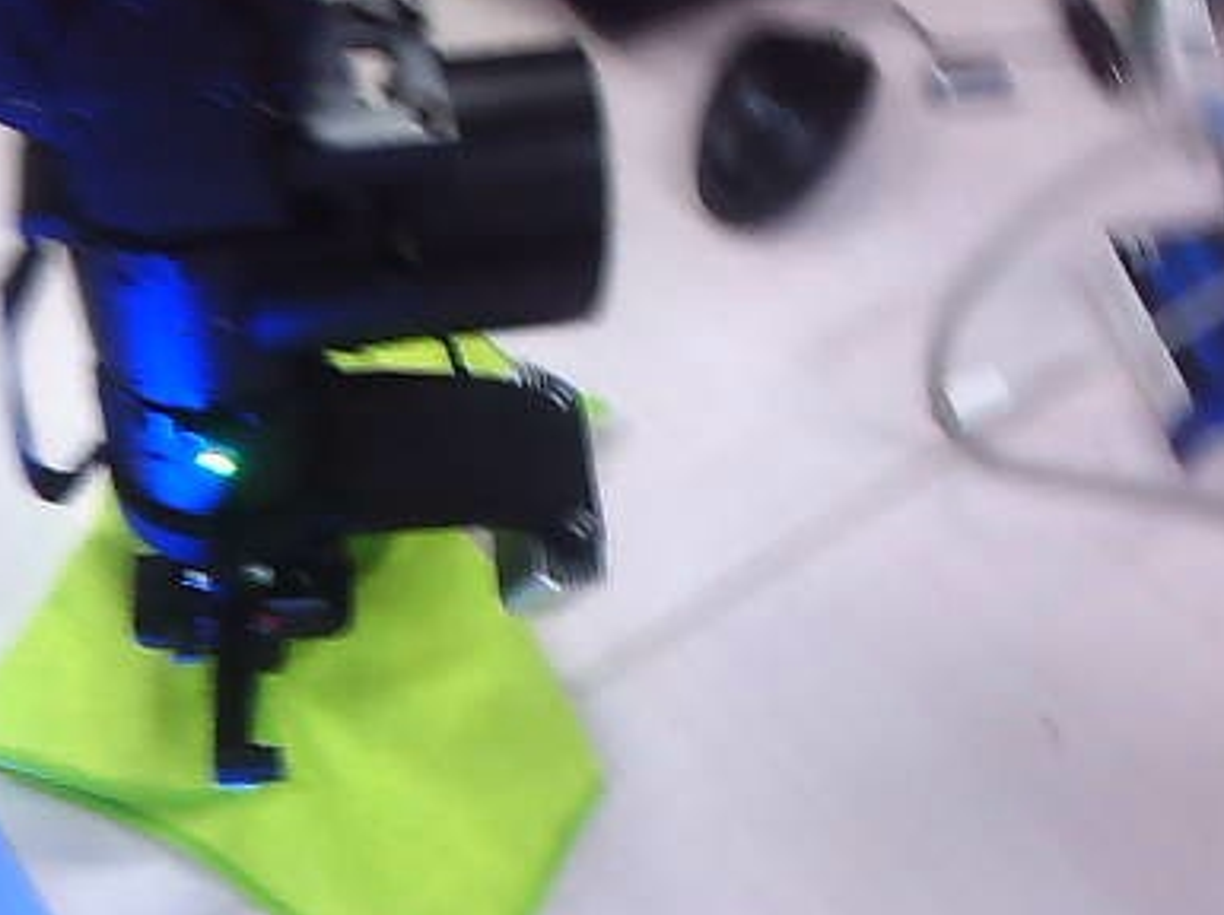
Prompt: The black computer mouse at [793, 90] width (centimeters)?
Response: 5.5

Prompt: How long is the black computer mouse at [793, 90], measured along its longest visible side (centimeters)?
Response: 8.6

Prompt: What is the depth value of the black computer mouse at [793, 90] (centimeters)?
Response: 55.7

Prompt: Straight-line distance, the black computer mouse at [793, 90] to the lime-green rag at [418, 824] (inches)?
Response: 12.7

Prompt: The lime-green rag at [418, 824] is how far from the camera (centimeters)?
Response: 43.9

